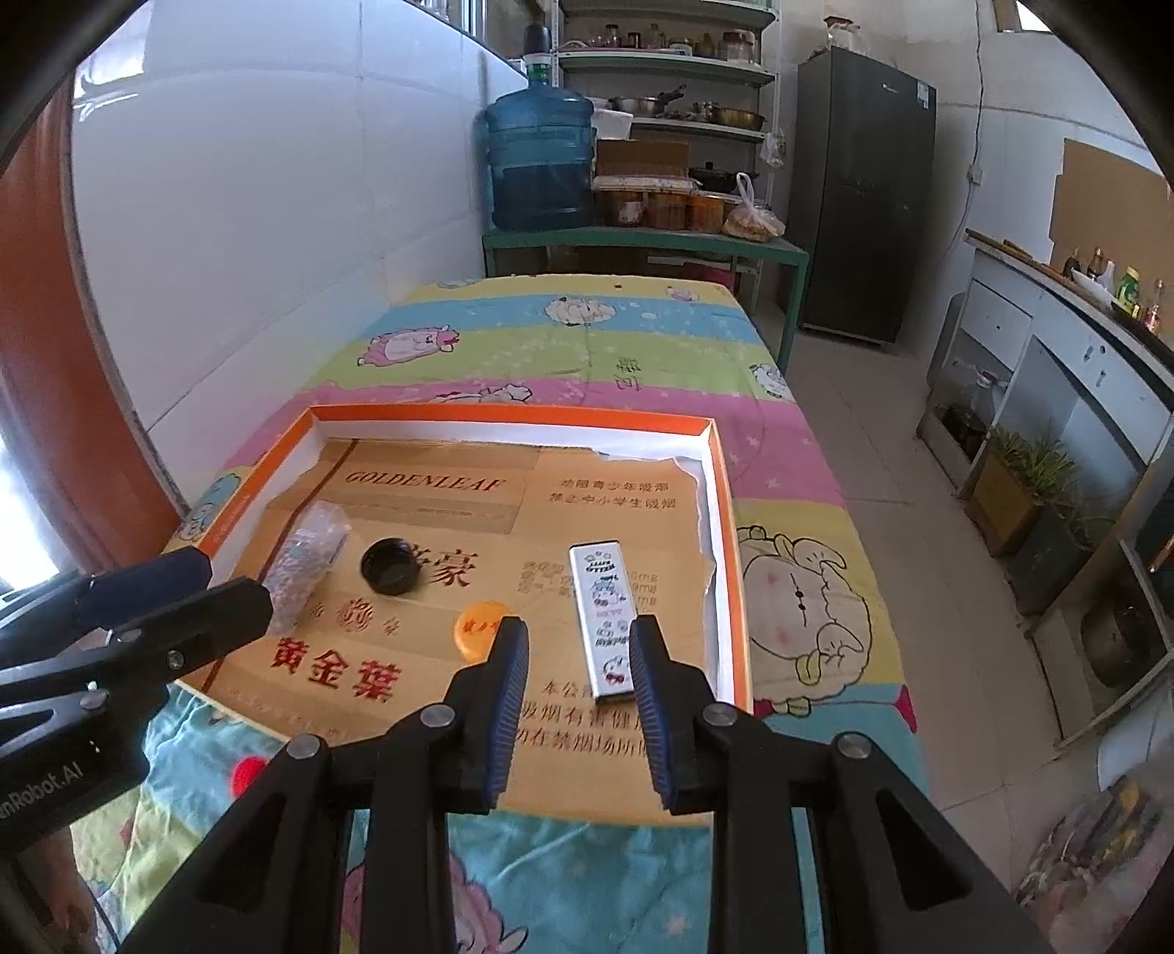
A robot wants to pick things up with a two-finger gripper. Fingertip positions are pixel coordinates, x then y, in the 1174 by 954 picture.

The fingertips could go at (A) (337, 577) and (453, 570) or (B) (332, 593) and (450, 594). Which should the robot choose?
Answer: A

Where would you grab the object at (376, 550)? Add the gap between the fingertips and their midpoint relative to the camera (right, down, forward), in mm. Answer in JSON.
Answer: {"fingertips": [[349, 594], [434, 550]], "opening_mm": 53, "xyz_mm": [-100, 31, 221]}

